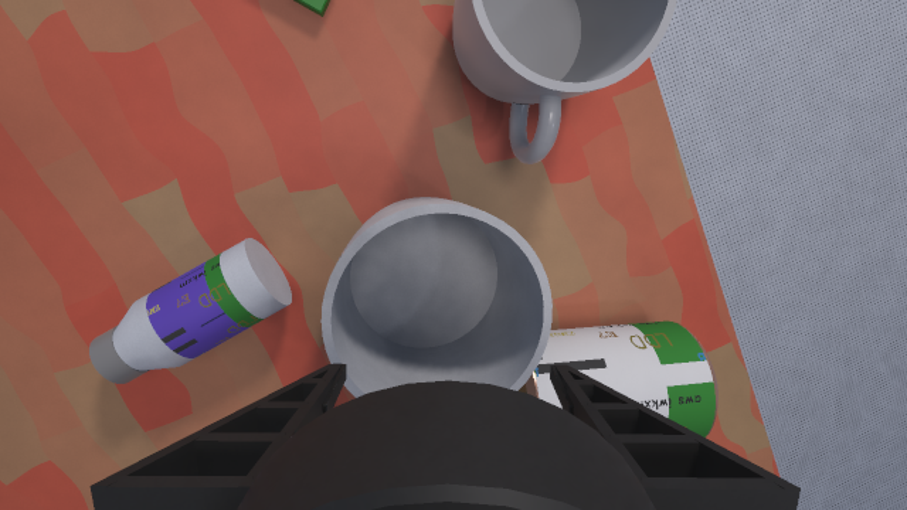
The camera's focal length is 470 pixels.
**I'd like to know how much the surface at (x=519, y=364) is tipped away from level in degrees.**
89°.

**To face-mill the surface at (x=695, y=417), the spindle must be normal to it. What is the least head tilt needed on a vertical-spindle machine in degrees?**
6°.

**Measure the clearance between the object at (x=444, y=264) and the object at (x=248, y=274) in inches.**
1 inch.

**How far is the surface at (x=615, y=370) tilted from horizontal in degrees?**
41°.

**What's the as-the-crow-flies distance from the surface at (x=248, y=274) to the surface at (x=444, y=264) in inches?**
4 inches.

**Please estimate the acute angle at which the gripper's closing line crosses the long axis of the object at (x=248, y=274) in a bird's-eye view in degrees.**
29°.

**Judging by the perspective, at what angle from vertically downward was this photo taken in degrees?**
14°.

